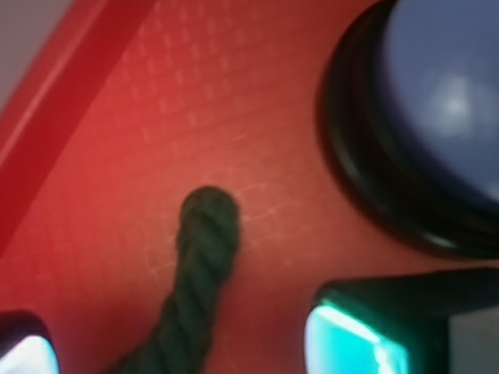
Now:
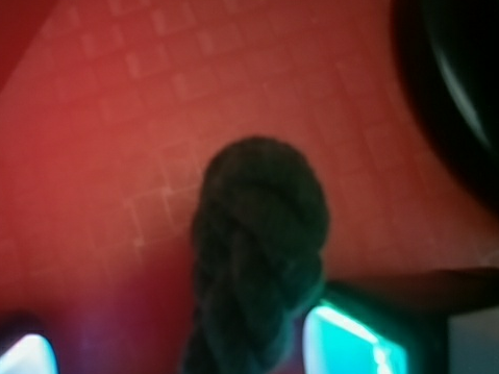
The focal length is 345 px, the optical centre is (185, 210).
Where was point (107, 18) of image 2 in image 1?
[145, 77]
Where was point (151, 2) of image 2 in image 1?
[173, 66]
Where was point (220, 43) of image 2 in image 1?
[216, 92]
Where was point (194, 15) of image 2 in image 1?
[200, 74]
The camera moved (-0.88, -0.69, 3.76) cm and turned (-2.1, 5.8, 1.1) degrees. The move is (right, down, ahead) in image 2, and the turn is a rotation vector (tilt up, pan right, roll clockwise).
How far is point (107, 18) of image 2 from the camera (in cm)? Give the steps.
Match in image 1: (145, 77)
Lens distortion: too large to triangulate
Estimated depth ≈ 7.0 cm
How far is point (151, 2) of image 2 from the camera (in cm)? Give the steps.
Match in image 1: (173, 66)
Lens distortion: too large to triangulate
Estimated depth ≈ 7.0 cm
